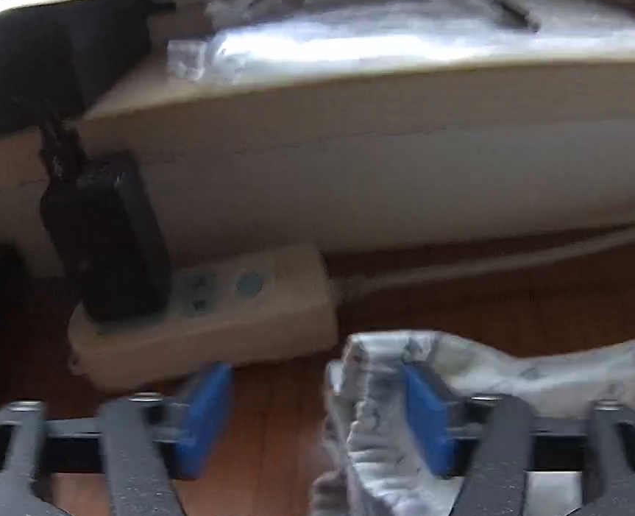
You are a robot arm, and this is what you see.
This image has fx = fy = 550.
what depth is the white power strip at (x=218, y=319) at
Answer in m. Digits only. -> 0.243
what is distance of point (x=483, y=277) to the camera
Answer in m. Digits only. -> 0.283
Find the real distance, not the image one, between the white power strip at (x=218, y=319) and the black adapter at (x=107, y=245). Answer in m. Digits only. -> 0.059
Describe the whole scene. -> A gripper with blue-tipped fingers is held over a reddish-brown wooden surface, with pale patterned fabric near its right finger. Behind it, a black adapter is plugged into a whitish power strip whose cable runs off to the right. Above them is a pale ledge with clear, shiny plastic on it.
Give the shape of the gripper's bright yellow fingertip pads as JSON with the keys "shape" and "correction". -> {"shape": "roughly rectangular", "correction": "The fingertip pads are blue, not bright yellow."}
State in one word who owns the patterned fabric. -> Unknown
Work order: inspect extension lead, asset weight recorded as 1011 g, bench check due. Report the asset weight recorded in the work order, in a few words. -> 1011 g
